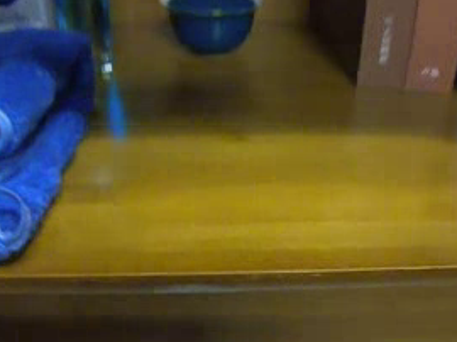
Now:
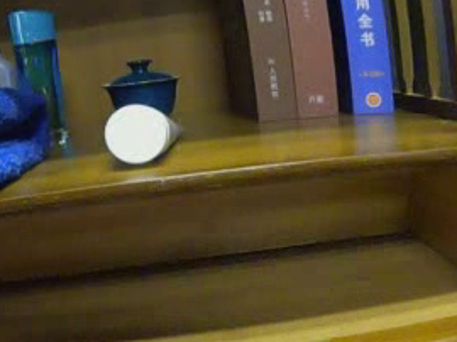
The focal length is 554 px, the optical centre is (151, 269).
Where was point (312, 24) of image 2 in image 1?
out of view
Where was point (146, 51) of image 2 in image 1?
out of view
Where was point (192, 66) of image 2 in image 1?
out of view
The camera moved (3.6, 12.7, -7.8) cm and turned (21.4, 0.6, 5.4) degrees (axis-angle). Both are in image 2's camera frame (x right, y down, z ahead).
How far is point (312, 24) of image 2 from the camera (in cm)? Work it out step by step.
In image 1: out of view, so can't triangulate
Depth by eye ≈ 40.9 cm
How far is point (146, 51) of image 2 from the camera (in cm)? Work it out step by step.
In image 1: out of view, so can't triangulate
Depth by eye ≈ 57.2 cm
